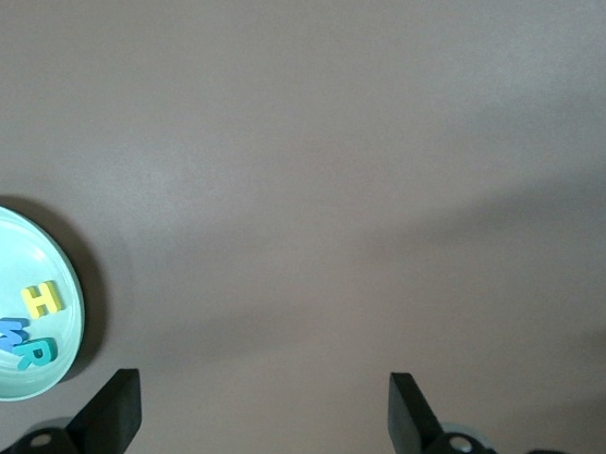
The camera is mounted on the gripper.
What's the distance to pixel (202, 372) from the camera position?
40.1 centimeters
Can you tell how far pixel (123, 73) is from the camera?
36.1 centimeters
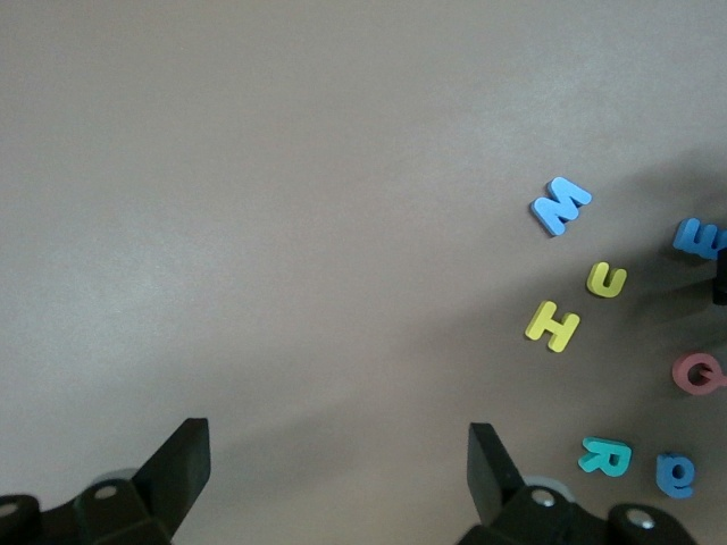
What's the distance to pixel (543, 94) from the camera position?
32.8 centimeters
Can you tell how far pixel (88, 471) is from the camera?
35.5 centimeters
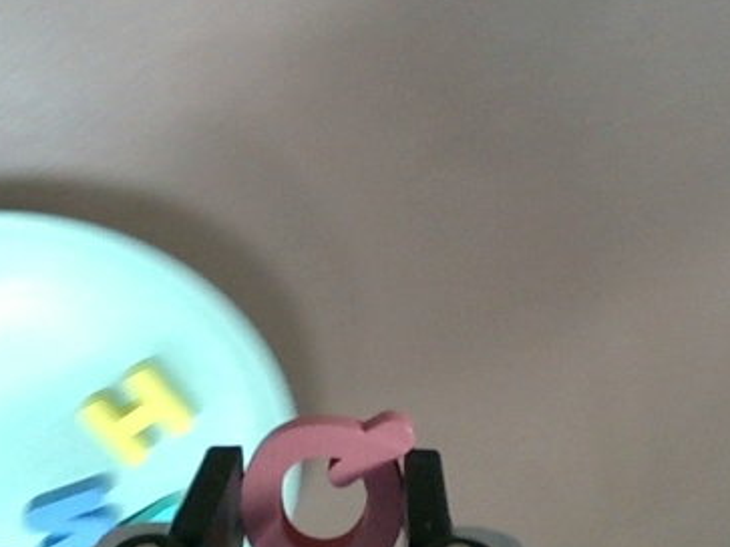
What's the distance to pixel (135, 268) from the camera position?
26.9 centimeters
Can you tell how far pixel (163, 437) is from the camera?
30.7 centimeters
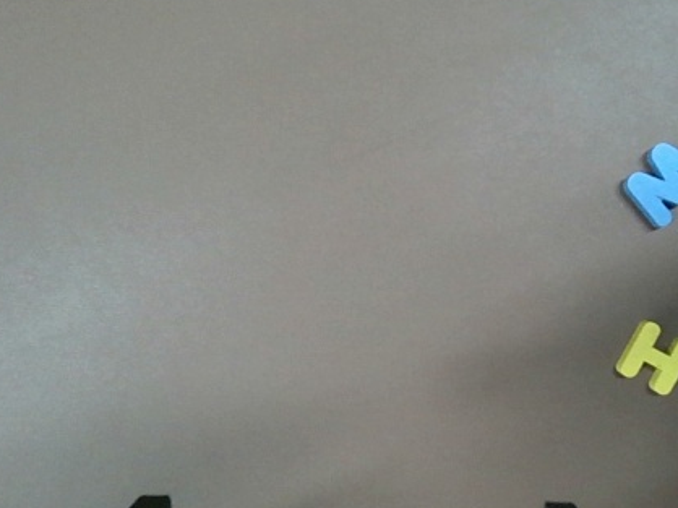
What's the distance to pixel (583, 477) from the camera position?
32.4 centimeters
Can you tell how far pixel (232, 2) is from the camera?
34.6 centimeters
